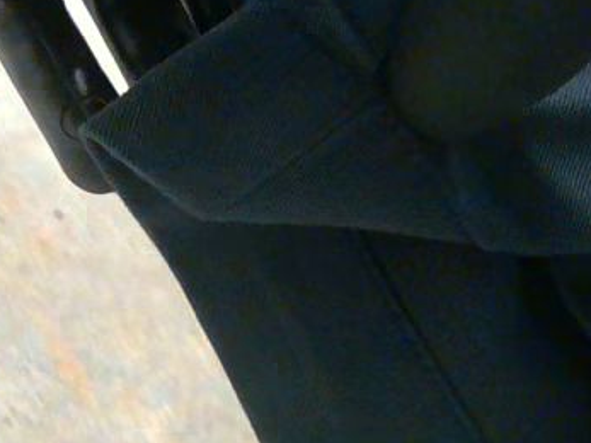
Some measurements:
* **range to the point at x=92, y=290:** 0.73m.
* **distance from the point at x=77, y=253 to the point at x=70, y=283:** 0.03m.
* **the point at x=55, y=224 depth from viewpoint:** 0.75m.
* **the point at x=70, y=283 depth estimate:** 0.73m.
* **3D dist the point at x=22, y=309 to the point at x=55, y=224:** 0.10m.
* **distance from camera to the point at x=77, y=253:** 0.74m.
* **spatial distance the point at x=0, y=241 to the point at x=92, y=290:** 0.12m.
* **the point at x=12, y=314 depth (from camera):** 0.72m.
